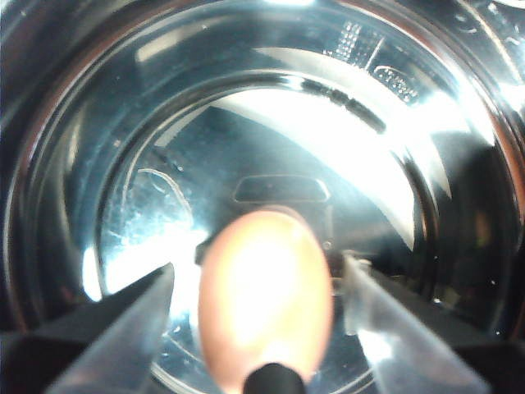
The Euclidean distance from the gripper fingertips to the egg is 4 centimeters.
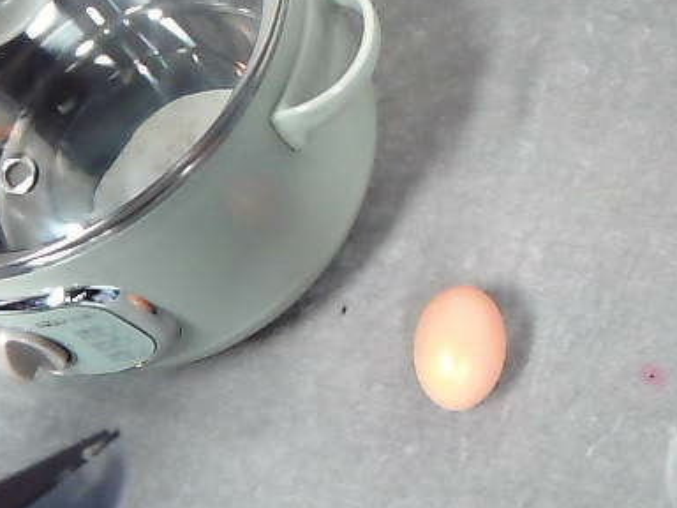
The Euclidean distance from the gripper fingertips to the egg is 22 centimeters.
